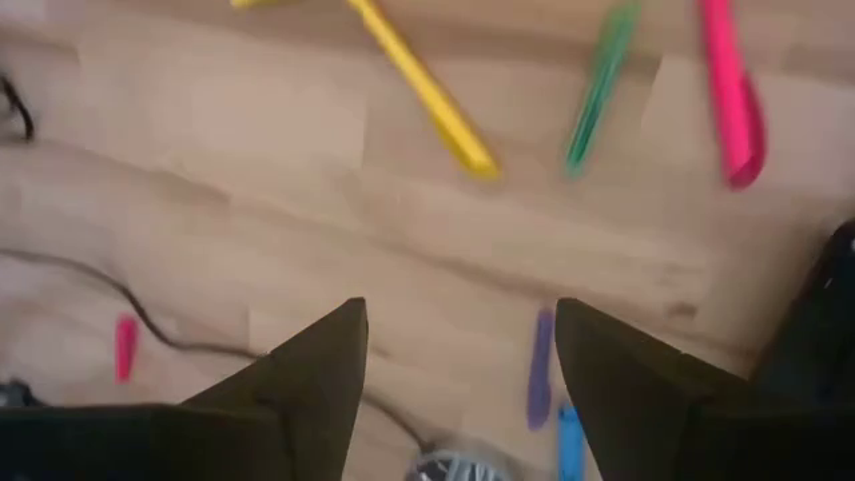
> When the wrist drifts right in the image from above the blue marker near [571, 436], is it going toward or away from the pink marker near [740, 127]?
toward
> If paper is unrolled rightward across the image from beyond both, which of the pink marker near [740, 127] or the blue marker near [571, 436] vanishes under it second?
the pink marker
